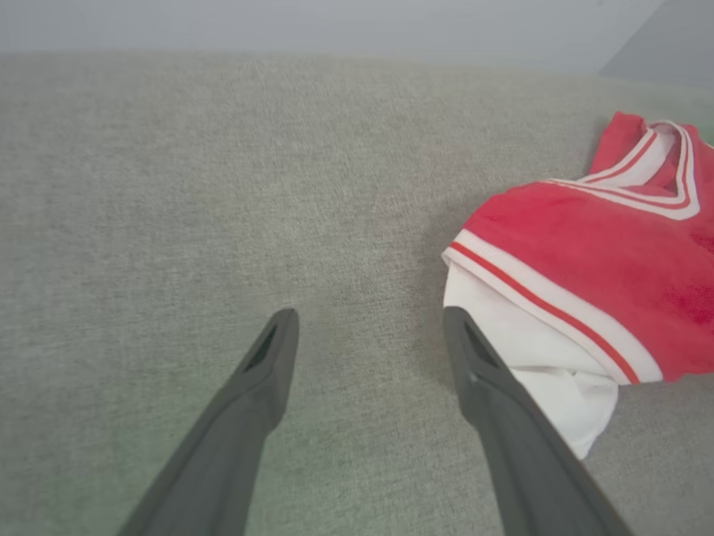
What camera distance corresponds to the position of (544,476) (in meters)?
0.06

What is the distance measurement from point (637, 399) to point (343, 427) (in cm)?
16.3

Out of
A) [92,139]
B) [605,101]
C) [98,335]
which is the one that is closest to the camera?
[98,335]

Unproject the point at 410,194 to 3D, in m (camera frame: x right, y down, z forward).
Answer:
(0.031, -0.043, 0.213)

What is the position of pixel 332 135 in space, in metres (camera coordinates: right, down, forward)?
(-0.015, -0.082, 0.223)

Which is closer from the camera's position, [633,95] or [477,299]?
[477,299]

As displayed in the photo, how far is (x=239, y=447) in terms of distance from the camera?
72mm

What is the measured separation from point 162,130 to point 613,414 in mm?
286

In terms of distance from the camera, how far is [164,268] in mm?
170

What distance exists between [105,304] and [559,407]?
19.4 centimetres

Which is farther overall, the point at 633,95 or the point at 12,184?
the point at 633,95

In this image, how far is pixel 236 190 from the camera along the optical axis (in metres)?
0.19

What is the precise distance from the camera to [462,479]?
0.16 m

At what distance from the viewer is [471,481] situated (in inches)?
6.28

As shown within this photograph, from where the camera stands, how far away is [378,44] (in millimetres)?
451

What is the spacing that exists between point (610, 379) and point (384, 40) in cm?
45.3

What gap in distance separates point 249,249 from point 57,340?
84 mm

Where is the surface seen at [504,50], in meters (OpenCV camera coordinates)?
(0.207, -0.306, 0.491)

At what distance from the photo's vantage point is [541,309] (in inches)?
5.96

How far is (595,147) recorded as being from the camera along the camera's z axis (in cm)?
27.5

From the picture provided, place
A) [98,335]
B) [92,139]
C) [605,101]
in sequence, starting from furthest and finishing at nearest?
[605,101], [92,139], [98,335]

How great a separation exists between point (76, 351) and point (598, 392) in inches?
8.52

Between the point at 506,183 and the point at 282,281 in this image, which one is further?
the point at 506,183
